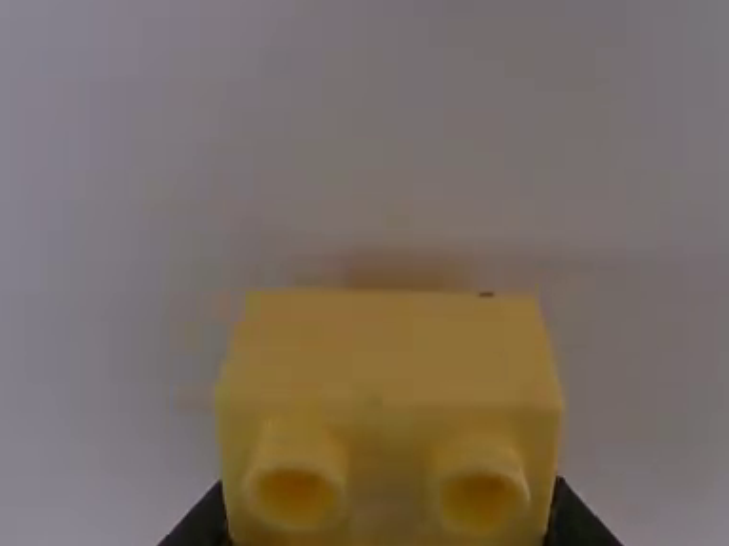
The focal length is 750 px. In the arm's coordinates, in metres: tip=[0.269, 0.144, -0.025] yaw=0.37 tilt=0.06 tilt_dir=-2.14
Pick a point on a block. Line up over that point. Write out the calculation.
Block: pixel (389, 419)
Going straight down, the gripper lands at: (390, 512)
Gap right in the picture ~ 0.001 m
Gap up in the picture ~ 0.027 m
Picture right, in the arm's axes = (cos(yaw), sin(yaw)) = (cos(0.37), sin(0.37)) = (0.932, 0.362)
Picture up, in the arm's axes = (-sin(yaw), cos(yaw)) = (-0.362, 0.932)
Move = gap right * picture right + gap up * picture up = 0.001 * (0.932, 0.362) + 0.027 * (-0.362, 0.932) = (-0.009, 0.026) m
Target = tip + move = (0.269, 0.144) + (-0.009, 0.026) = (0.260, 0.170) m
Distance to move = sqrt((-0.009)**2 + 0.026**2) = 0.028 m
Lined up before moving (within 0.02 m)? 0.028 >= 0.02, so no
